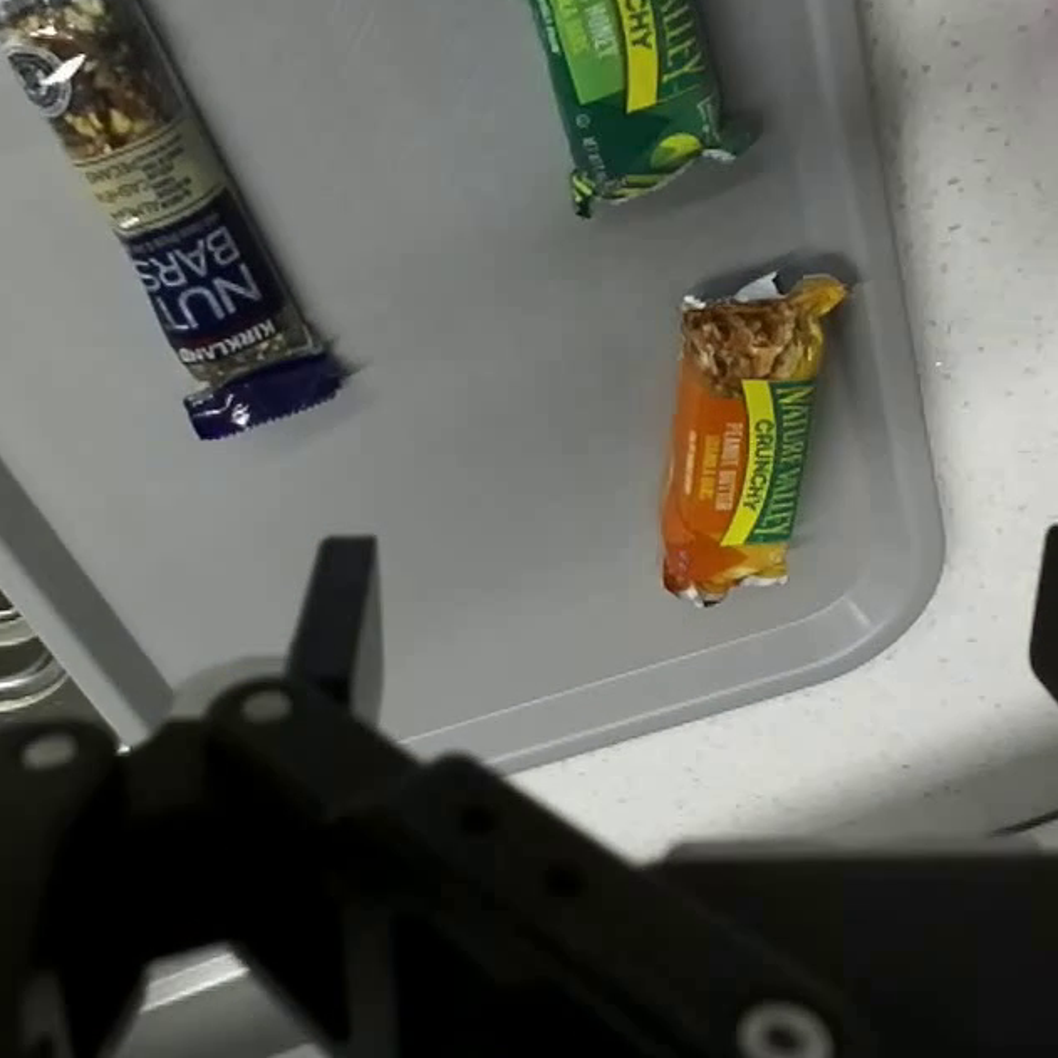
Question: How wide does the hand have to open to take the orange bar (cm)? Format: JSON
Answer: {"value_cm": 4.3}

